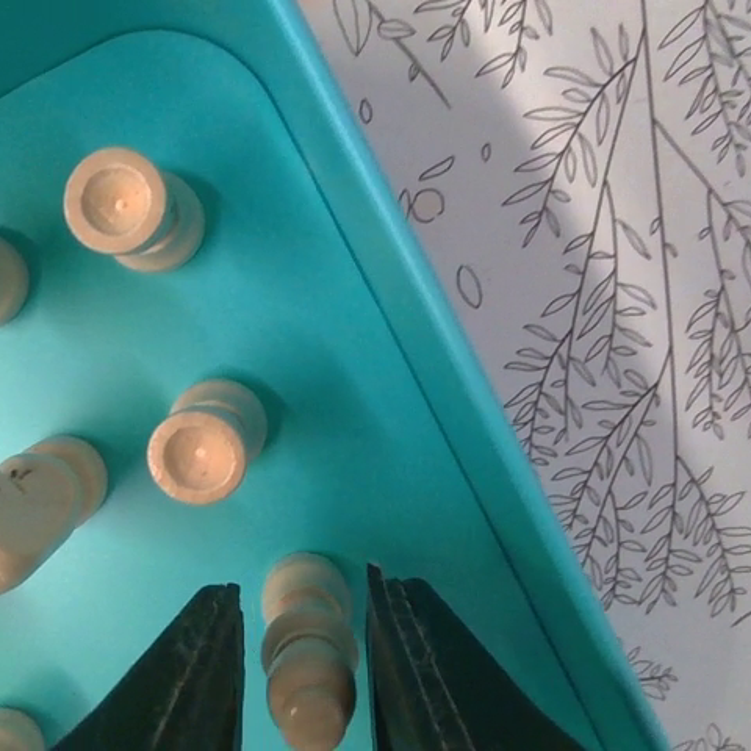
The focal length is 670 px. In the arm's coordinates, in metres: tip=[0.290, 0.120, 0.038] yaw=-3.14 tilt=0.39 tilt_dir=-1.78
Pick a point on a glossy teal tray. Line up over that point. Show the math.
Glossy teal tray: pixel (330, 298)
Going straight down, the gripper lands at: (320, 620)
Gap right in the picture ~ 0.004 m
Gap up in the picture ~ 0.047 m
Picture right, in the arm's axes = (cos(yaw), sin(yaw)) = (cos(-3.14), sin(-3.14)) = (-1.000, -0.002)
Picture up, in the arm's axes = (-sin(yaw), cos(yaw)) = (0.002, -1.000)
Move = gap right * picture right + gap up * picture up = 0.004 * (-1.000, -0.002) + 0.047 * (0.002, -1.000) = (-0.004, -0.047) m
Target = tip + move = (0.290, 0.120) + (-0.004, -0.047) = (0.286, 0.073) m
Length of the move = sqrt((-0.004)**2 + (-0.047)**2) = 0.047 m
Lined up before the move (within 0.02 m)? 0.047 >= 0.02, so no
